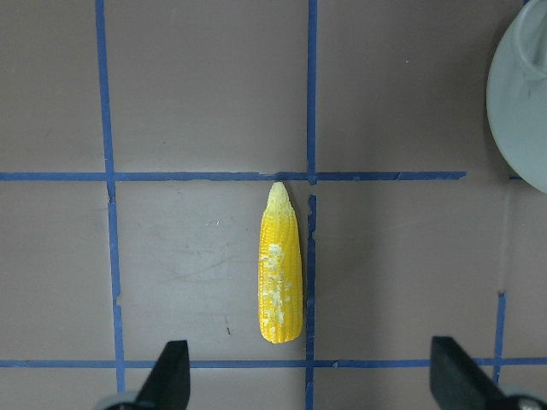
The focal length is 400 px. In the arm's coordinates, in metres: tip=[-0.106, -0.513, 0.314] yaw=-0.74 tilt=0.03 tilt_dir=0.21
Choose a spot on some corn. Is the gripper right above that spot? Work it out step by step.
Corn: at (279, 262)
Where the gripper would land: (284, 234)
Gap right in the image ≈ -0.006 m
Gap up in the image ≈ -0.031 m
Image right, in the arm's axes = (cos(yaw), sin(yaw)) = (cos(-0.74), sin(-0.74)) = (0.738, -0.674)
Image up, in the arm's axes = (-sin(yaw), cos(yaw)) = (0.674, 0.738)
Move = gap right × image right + gap up × image up = -0.006 × (0.738, -0.674) + (-0.031) × (0.674, 0.738) = (-0.025, -0.019) m
New position = tip + move = (-0.106, -0.513) + (-0.025, -0.019) = (-0.131, -0.532) m
Distance to move = √((-0.025)² + (-0.019)²) = 0.031 m
Lined up (within 0.02 m)? 0.031 ≥ 0.02, so no
